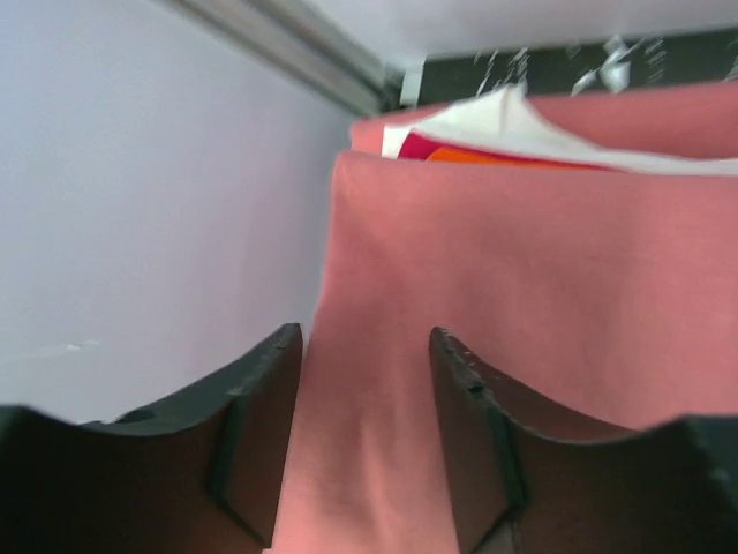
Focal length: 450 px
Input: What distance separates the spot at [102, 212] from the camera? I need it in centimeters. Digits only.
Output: 19.1
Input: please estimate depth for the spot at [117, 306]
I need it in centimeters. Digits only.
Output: 20.3
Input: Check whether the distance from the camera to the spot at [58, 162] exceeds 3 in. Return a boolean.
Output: True
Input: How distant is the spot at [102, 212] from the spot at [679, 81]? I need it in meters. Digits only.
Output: 0.273
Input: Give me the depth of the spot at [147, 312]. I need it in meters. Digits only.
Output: 0.216
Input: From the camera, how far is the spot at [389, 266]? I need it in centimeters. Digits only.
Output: 18.1
